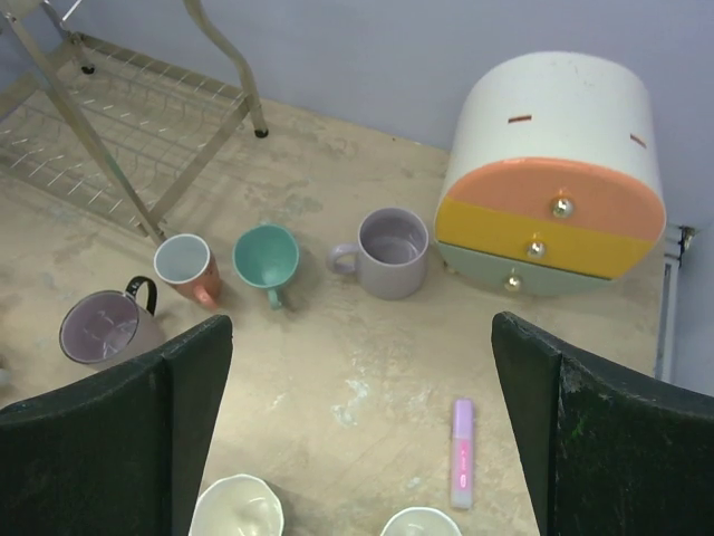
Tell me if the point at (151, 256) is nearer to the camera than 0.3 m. no
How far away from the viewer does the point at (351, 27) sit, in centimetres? ~61.3 cm
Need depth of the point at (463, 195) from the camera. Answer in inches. ~18.1 in
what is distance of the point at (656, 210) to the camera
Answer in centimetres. ~40.7 cm
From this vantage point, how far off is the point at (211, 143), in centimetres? ~65.2 cm
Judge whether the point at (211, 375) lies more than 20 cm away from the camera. no
